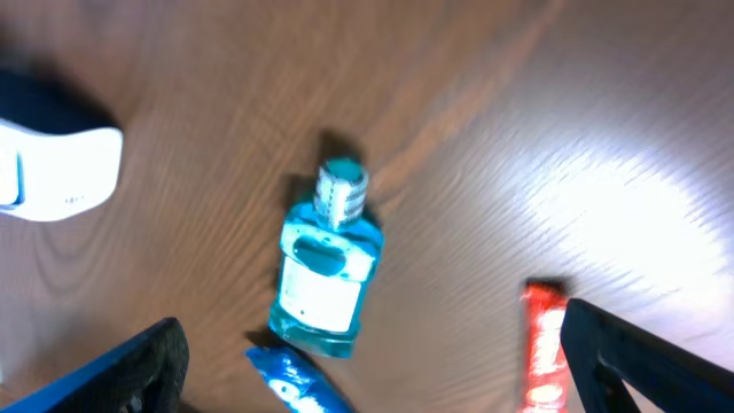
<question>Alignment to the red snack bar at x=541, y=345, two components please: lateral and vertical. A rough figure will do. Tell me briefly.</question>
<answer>Just 13 cm right and 13 cm down.</answer>
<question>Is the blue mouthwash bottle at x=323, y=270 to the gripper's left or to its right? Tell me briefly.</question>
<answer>Left!</answer>
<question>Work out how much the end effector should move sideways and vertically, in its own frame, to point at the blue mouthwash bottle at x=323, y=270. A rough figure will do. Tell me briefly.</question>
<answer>It's 3 cm left and 8 cm down.</answer>
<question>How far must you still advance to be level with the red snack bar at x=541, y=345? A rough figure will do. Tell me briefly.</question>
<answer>13 cm more.</answer>
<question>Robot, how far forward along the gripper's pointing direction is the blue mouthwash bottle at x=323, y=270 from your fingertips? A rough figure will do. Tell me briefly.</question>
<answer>Roughly 15 cm ahead of the tips.</answer>
